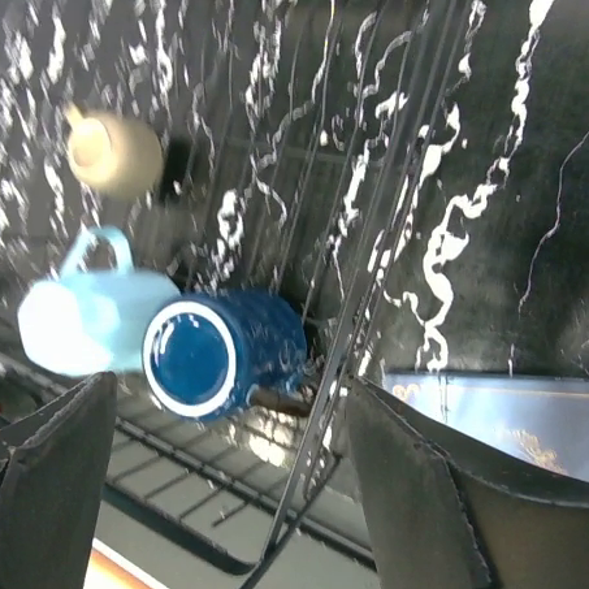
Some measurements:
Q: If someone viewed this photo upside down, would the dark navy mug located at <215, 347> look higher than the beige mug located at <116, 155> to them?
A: Yes.
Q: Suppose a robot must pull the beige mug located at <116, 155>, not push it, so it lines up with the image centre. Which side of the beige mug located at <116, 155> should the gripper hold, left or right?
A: Right.
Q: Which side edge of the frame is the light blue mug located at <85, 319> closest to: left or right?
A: Left.
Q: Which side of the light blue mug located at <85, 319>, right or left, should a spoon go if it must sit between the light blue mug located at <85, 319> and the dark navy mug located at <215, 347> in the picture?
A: Right.
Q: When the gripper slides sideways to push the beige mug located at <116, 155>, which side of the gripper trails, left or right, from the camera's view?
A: Right.
